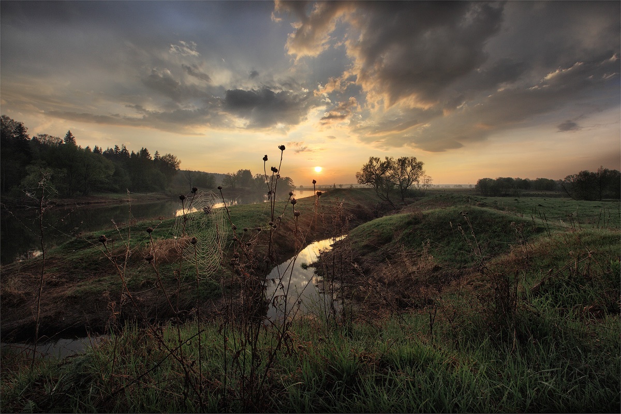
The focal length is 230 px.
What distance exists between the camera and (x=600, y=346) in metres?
2.98

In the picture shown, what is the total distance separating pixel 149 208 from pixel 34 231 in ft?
70.8

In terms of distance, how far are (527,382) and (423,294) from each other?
400cm

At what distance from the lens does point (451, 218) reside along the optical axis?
14945 mm

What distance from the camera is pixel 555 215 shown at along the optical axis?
19.0m

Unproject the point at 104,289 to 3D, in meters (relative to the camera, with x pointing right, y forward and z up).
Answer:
(-8.92, 10.06, -3.55)

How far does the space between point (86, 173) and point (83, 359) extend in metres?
66.6

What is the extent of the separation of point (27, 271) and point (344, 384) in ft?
61.3

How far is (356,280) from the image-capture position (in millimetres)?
11711

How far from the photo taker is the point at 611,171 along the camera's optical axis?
40.1m

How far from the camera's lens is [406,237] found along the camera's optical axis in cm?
1498

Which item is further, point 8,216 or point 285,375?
point 8,216

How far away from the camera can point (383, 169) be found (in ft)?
158

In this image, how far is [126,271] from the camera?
11.4 m

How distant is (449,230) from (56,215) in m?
46.3

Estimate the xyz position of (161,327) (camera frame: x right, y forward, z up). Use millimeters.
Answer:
(-2732, 4273, -2219)

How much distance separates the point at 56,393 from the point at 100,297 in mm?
9485

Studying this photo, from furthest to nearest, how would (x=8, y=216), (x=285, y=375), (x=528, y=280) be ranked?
(x=8, y=216), (x=528, y=280), (x=285, y=375)

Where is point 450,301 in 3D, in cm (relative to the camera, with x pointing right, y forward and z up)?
(292, 485, -197)

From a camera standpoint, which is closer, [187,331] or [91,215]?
[187,331]

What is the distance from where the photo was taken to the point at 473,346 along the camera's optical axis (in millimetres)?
3318

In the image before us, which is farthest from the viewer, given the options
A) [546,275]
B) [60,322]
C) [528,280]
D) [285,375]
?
[60,322]

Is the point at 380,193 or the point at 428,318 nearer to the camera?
the point at 428,318
